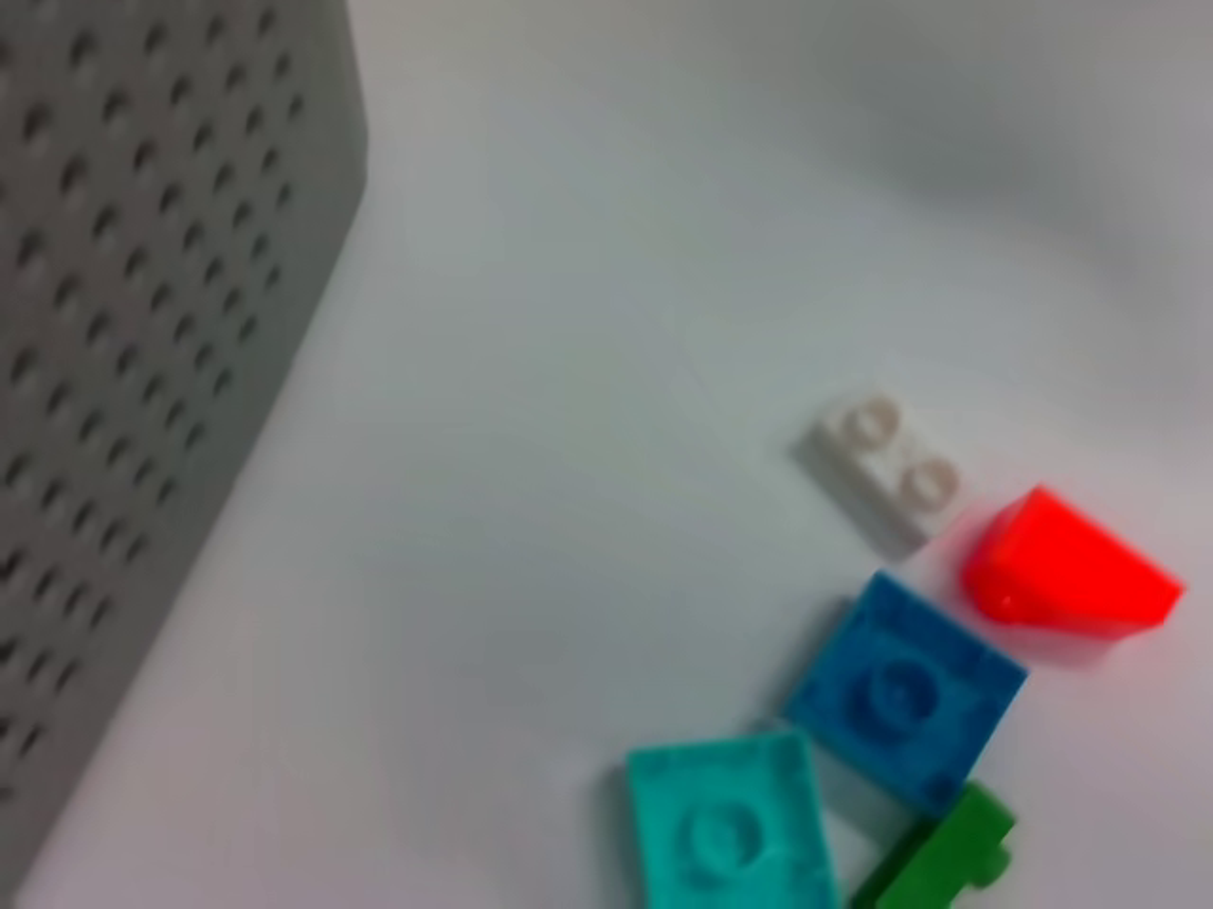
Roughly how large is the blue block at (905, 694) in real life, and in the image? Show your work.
Real size ~ 3.1 cm
Edges: (828, 642), (982, 746)
Apparent size = sqrt((982 - 828)**2 + (746 - 642)**2) = 186 px
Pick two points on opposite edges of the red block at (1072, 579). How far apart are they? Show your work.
Real size ~ 2.1 cm
Edges: (1040, 626), (1106, 531)
Apparent size = sqrt((1106 - 1040)**2 + (626 - 531)**2) = 116 px
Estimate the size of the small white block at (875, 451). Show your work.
Real size ~ 3.1 cm
Edges: (833, 405), (946, 528)
Apparent size = sqrt((946 - 833)**2 + (528 - 405)**2) = 167 px
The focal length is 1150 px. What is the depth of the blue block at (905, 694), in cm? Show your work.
Distance = focal length * real size / apparent size = 1150 * 3.1 / 186 = 19.2 cm
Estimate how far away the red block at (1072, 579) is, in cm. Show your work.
Distance = focal length * real size / apparent size = 1150 * 2.1 / 116 = 20.8 cm
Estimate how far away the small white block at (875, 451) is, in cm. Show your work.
Distance = focal length * real size / apparent size = 1150 * 3.1 / 167 = 21.3 cm
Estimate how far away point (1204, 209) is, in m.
0.250
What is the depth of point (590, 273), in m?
0.238
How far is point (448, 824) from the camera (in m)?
0.202
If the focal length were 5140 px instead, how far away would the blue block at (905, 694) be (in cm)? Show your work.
Distance = focal length * real size / apparent size = 5140 * 3.1 / 186 = 85.7 cm
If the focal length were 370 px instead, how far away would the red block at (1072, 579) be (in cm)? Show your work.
Distance = focal length * real size / apparent size = 370 * 2.1 / 116 = 6.7 cm
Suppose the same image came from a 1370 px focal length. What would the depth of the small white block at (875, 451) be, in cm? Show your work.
Distance = focal length * real size / apparent size = 1370 * 3.1 / 167 = 25.4 cm
